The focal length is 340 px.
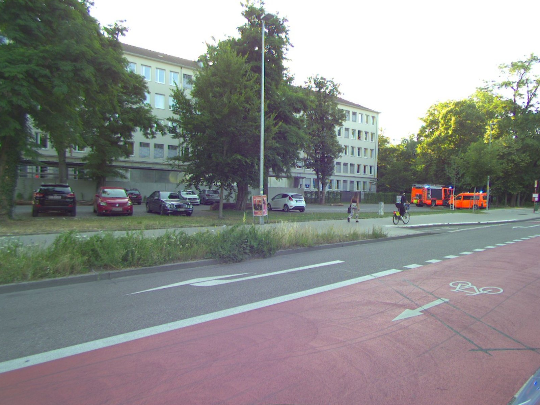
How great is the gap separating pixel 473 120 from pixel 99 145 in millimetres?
54561

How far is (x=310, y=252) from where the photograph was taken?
920 centimetres

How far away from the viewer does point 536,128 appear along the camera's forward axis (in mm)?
42723

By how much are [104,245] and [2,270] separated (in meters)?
1.69

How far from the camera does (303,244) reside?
383 inches

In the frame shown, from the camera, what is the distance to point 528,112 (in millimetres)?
44795

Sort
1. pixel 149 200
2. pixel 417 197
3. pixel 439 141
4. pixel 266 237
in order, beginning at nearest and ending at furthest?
1. pixel 266 237
2. pixel 149 200
3. pixel 417 197
4. pixel 439 141

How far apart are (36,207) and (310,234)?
1400cm

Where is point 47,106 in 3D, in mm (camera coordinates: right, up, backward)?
(-8417, 3502, -13050)

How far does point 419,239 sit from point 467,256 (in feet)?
11.7

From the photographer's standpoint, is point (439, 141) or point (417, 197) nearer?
point (417, 197)

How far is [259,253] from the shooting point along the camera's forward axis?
28.3 feet

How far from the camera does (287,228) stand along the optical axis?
1057 centimetres

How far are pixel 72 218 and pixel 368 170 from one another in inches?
2290

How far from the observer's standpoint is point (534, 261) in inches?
303

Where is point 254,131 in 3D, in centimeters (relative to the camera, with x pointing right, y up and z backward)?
(-79, 351, -1729)

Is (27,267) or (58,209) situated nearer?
(27,267)

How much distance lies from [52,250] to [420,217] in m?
19.4

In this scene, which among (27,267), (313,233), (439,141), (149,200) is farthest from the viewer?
(439,141)

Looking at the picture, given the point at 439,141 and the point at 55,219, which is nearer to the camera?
the point at 55,219

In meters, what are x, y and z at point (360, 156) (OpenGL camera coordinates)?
(17.73, 8.72, -64.55)

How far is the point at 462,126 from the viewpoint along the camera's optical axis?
2132 inches

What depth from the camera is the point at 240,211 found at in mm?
24156
